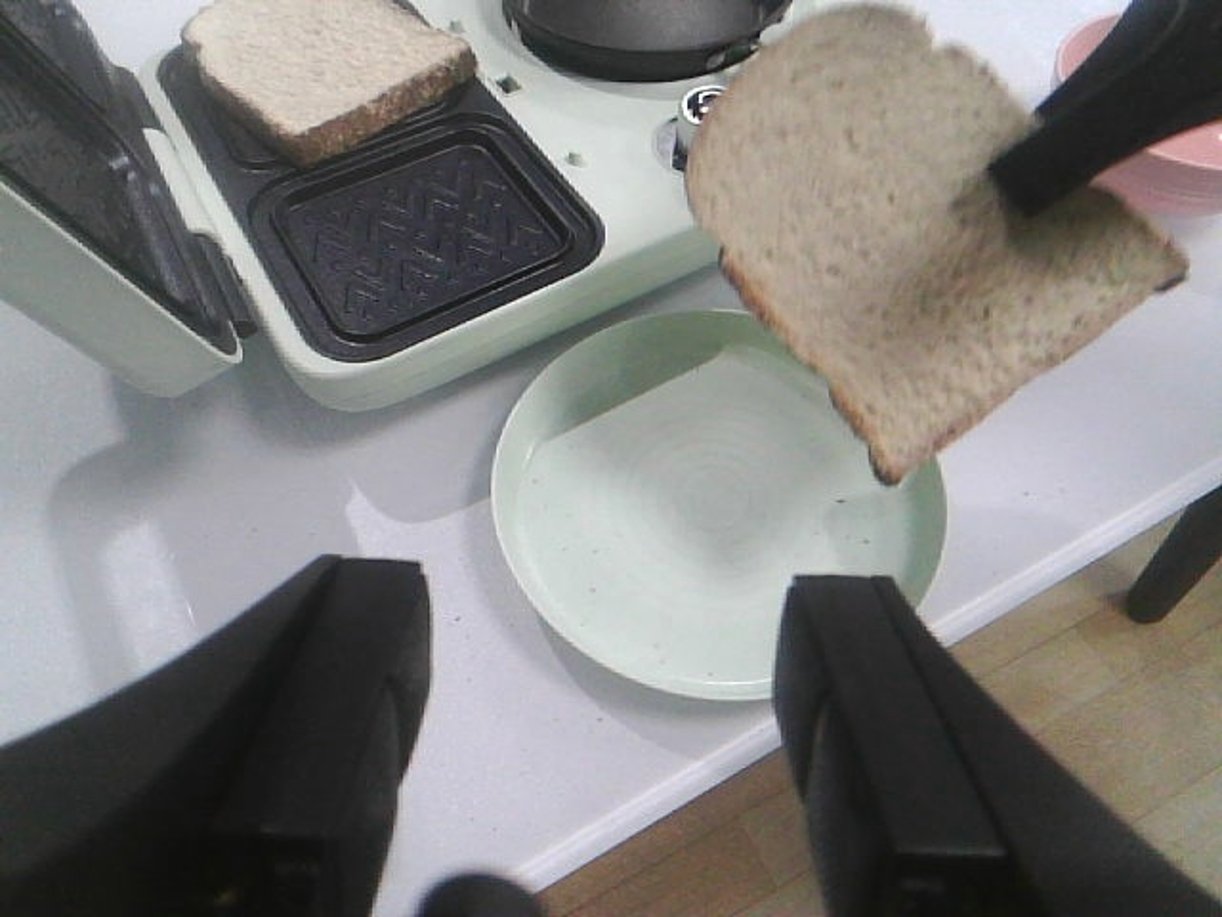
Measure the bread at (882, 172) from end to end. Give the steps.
True size ≈ 13.0 cm
Edges: (781, 40), (1035, 373)
Size in the image = √((1035 - 781)² + (373 - 40)²) = 419 px
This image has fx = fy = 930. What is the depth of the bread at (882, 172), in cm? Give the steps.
Distance = focal length · true size / size in the image = 930 · 13.0 / 419 = 28.9 cm
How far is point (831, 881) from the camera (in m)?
0.09
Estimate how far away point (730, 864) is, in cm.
102.0
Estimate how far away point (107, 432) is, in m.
0.43
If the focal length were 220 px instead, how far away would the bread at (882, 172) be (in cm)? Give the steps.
Distance = focal length · true size / size in the image = 220 · 13.0 / 419 = 6.8 cm
